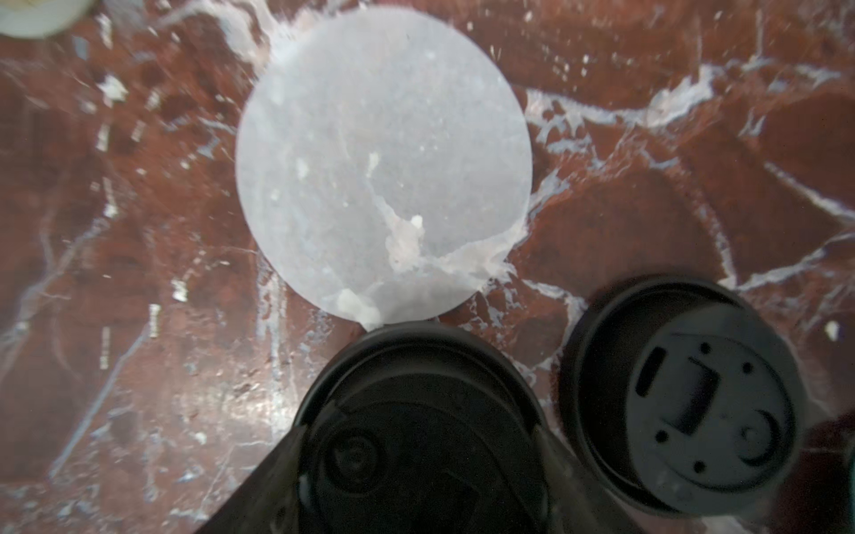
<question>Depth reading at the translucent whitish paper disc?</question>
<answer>Around 12.6 centimetres.</answer>
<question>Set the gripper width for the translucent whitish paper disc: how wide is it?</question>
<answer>Around 12.2 centimetres.</answer>
